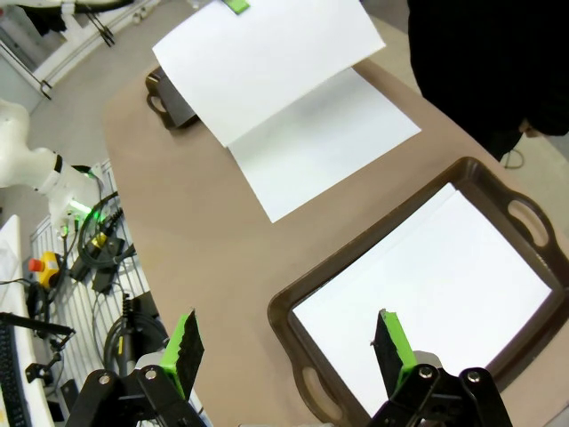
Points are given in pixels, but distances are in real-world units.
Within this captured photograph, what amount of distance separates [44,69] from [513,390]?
4.381 meters

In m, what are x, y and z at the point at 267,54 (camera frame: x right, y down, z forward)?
(-0.015, -0.244, 0.423)

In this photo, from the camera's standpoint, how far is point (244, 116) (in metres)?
0.460

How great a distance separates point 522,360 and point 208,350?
44.1 centimetres

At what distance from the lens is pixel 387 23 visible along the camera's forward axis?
72.62 inches

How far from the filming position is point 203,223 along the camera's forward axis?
0.545 m

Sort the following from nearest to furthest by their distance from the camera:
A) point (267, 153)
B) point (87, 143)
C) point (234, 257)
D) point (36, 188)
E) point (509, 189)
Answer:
point (509, 189) < point (234, 257) < point (267, 153) < point (36, 188) < point (87, 143)

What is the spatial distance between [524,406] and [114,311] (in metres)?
0.821

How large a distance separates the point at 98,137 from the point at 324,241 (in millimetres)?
2315

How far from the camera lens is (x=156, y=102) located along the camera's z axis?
74.2 cm

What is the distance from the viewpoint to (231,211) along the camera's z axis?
53.5 centimetres

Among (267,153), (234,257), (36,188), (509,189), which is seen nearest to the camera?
(509,189)

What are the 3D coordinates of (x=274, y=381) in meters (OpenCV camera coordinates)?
(-0.004, 0.213, 0.406)

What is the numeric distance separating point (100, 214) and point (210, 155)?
40.7 centimetres

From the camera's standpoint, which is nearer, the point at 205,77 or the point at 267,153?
the point at 205,77

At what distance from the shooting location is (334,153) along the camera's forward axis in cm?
51.0

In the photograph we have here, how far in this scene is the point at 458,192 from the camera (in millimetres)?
406

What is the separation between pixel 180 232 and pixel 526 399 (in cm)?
60.1

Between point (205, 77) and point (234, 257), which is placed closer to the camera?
point (205, 77)

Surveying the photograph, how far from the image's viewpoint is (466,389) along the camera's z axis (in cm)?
7.6

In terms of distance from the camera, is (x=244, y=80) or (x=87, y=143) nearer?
(x=244, y=80)

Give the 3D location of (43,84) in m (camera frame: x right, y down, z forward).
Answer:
(-2.759, -1.638, 2.842)

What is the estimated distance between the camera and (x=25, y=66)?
2555 millimetres
